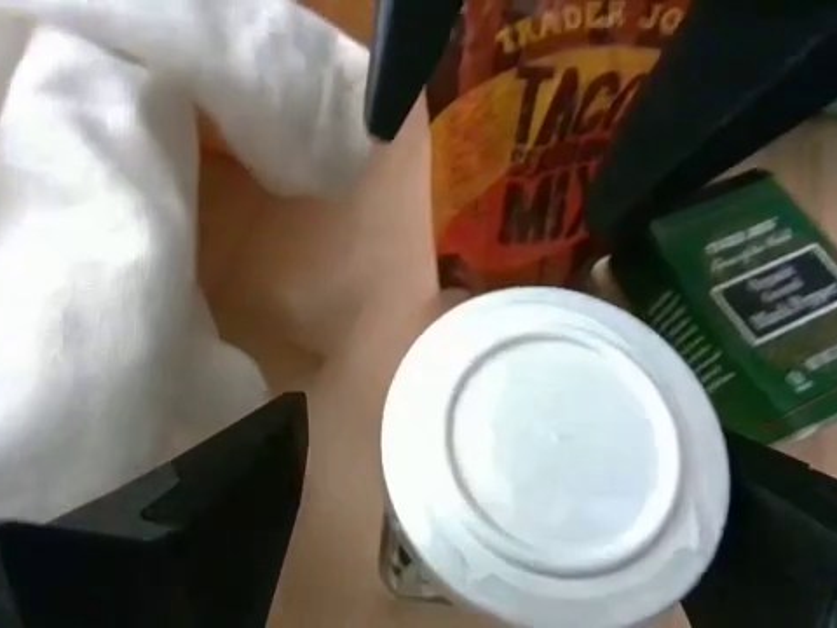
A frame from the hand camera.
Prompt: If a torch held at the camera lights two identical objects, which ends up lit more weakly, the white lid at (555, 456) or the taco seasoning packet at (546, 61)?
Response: the taco seasoning packet

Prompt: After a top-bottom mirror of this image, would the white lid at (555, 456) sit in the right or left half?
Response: right

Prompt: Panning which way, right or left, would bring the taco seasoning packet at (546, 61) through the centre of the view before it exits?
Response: right

